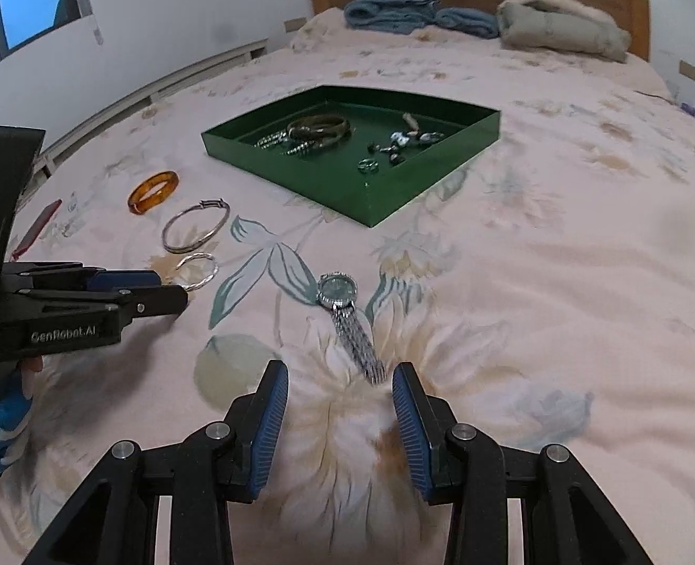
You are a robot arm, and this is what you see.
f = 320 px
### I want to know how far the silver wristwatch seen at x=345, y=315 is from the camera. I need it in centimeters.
17 cm

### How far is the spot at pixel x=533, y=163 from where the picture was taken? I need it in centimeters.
25 cm

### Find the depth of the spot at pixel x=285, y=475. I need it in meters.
0.12 m

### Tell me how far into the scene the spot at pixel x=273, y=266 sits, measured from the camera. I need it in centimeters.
21 cm

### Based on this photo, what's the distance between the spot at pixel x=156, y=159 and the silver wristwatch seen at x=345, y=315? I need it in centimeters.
48 cm

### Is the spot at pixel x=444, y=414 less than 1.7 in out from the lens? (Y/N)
N

